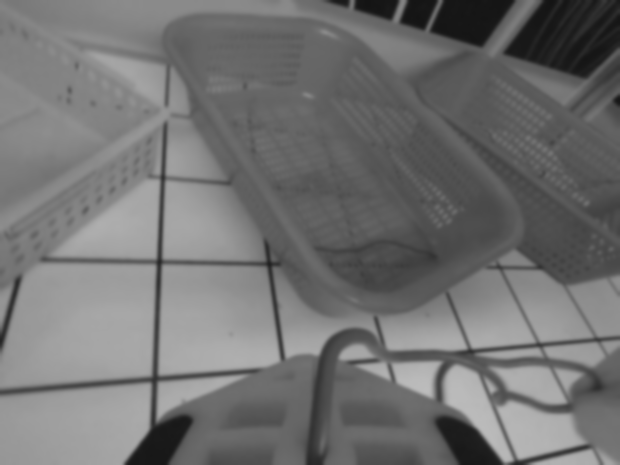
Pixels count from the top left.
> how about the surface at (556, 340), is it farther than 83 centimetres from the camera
No.
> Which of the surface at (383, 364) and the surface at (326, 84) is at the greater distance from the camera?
surface at (326, 84)
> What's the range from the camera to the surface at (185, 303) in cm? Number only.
32.0
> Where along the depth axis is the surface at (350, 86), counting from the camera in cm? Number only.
51.0
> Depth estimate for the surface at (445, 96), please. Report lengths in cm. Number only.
58.2
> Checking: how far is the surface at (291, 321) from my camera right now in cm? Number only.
34.2
